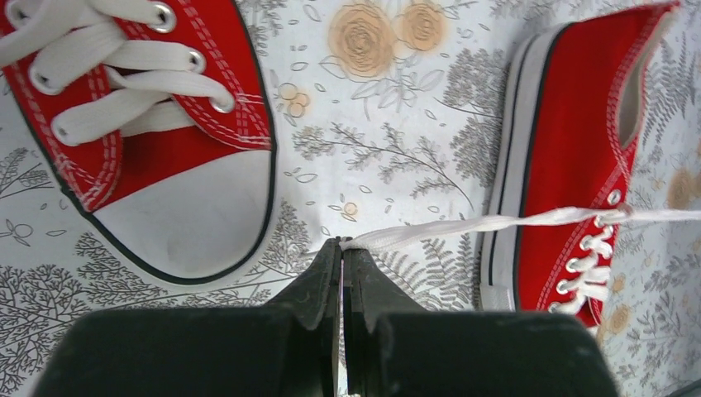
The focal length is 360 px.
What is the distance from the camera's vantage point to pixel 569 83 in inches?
8.08

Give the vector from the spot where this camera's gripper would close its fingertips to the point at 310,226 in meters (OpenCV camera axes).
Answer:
(-0.021, -0.006, 0.047)

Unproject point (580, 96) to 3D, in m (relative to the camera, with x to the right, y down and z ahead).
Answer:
(0.131, -0.061, 0.201)

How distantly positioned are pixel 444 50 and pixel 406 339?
21.9 centimetres

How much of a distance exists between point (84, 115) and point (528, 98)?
226 mm

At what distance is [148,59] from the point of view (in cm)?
11.5

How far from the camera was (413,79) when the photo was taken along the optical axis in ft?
0.69

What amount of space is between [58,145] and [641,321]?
480 mm

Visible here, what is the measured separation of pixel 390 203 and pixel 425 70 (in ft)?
0.27

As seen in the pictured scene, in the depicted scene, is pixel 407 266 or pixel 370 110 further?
pixel 407 266

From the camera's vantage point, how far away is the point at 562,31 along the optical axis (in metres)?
0.21

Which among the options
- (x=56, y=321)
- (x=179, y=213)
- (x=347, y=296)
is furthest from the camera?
(x=56, y=321)

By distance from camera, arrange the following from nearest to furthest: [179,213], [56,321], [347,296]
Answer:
1. [347,296]
2. [179,213]
3. [56,321]

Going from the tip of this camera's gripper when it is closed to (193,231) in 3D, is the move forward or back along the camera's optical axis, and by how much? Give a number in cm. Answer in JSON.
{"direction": "back", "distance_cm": 1.9}

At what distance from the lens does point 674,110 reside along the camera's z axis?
0.33 metres

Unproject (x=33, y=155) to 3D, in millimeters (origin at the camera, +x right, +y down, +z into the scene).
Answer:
(-130, -19, 143)

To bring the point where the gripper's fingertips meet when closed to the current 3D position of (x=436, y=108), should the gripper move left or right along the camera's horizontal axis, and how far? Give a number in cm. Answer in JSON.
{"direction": "right", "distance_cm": 5.4}

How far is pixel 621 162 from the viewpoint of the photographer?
19.7 cm

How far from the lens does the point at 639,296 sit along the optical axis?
34.9cm

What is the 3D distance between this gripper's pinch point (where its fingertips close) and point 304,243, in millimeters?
53

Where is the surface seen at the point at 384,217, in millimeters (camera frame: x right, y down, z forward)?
(20, 9, 216)

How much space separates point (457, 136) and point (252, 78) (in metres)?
0.14

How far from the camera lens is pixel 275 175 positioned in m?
0.15

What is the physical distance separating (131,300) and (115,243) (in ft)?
0.19

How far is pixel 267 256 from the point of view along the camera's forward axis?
18.9cm

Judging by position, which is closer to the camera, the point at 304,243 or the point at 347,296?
the point at 347,296

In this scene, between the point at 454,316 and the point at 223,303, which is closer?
the point at 454,316
